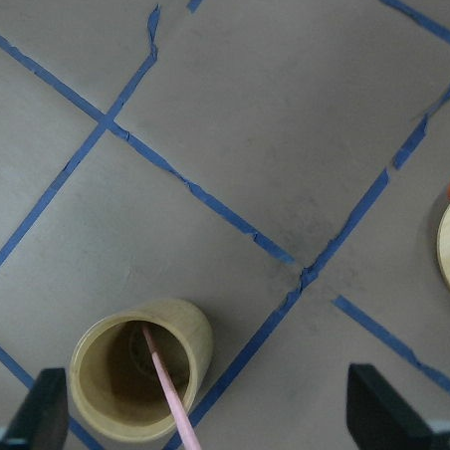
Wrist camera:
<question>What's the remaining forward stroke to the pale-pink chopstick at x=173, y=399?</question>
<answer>12.5 cm.</answer>
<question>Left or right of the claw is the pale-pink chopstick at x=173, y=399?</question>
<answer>Left.</answer>
